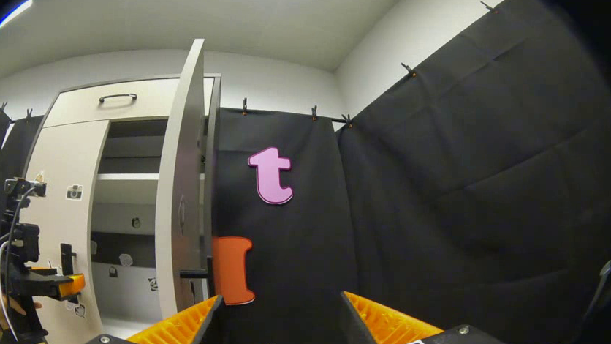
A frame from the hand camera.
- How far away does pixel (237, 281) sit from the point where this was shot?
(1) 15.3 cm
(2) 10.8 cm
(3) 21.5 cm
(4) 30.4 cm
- 4
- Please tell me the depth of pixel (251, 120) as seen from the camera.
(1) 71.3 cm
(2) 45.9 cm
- 2
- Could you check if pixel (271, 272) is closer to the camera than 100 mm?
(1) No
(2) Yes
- 1
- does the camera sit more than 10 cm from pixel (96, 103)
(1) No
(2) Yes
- 2
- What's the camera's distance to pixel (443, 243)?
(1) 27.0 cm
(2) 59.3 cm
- 1
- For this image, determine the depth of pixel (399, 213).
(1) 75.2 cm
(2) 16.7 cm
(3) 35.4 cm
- 3
